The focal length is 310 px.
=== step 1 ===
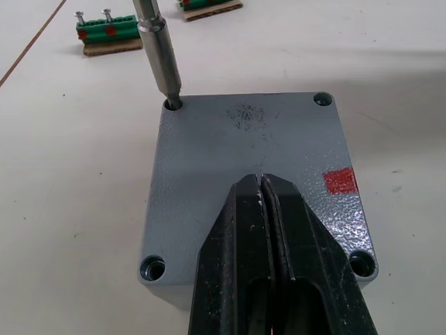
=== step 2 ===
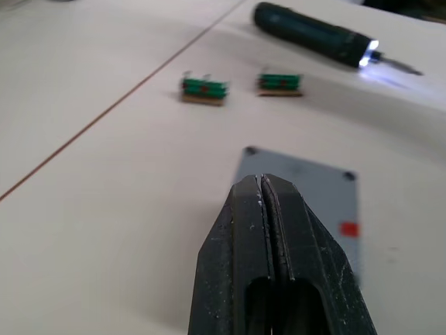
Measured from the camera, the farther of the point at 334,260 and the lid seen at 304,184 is the lid seen at 304,184.
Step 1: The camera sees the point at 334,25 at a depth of 23.7 cm.
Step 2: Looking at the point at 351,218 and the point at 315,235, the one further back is the point at 351,218.
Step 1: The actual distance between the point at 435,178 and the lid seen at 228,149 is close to 12.7 cm.
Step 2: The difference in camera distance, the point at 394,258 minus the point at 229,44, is -18.7 cm.
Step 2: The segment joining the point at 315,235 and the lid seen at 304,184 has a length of 11.3 cm.
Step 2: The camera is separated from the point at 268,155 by 19.0 cm.
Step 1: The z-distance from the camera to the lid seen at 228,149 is 11.2 cm.
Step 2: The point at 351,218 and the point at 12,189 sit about 22.8 cm from each other.
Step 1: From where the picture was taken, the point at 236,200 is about 8.1 cm away.
